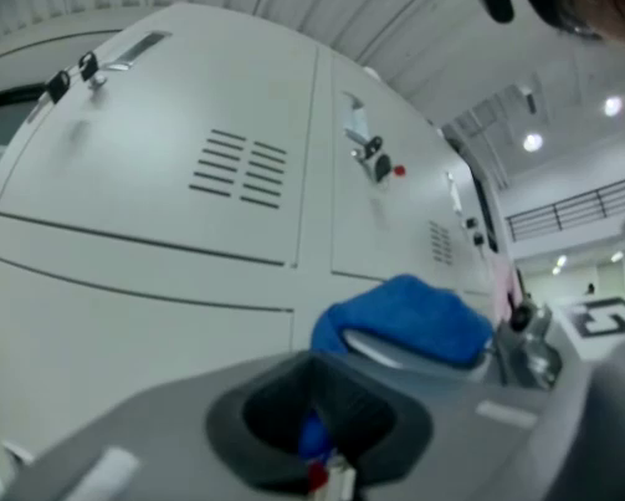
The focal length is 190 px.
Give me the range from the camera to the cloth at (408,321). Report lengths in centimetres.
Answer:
9.8
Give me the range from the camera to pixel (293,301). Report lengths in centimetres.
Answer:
13.0
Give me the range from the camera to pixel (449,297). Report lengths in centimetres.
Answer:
9.5
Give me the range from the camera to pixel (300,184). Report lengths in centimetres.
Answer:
15.6
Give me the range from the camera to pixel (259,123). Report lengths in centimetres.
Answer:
15.1
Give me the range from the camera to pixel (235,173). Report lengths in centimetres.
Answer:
13.0
